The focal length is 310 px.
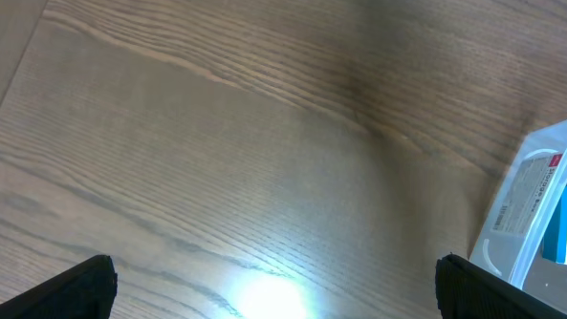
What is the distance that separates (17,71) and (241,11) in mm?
305

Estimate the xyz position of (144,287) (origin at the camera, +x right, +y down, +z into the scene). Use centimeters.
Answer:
(-16.1, 15.0, 35.9)

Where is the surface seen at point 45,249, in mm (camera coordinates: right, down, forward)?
(-290, 110, 375)

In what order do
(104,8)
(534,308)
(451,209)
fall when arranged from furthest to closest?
1. (104,8)
2. (451,209)
3. (534,308)

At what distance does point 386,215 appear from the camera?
0.34 m

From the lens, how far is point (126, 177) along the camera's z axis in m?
0.38

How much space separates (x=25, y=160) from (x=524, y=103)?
602mm

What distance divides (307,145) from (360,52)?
0.422 ft

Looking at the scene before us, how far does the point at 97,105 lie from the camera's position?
389 millimetres

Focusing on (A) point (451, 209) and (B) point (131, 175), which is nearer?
(A) point (451, 209)

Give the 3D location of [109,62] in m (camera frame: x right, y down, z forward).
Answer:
(-0.222, -0.124, 0.394)

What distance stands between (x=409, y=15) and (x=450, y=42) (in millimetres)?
57

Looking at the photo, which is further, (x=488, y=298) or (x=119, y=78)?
(x=119, y=78)

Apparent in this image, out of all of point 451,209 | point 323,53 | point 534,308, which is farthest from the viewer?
point 323,53

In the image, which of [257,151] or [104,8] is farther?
[104,8]

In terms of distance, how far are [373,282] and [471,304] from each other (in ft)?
0.94

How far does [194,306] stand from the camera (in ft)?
1.15

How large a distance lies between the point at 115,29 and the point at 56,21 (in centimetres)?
8.4

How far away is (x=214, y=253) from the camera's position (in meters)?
0.36

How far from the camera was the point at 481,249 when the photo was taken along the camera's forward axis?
0.33m

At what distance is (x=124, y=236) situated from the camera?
368 millimetres

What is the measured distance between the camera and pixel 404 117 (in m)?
0.35

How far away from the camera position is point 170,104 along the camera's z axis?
381 mm
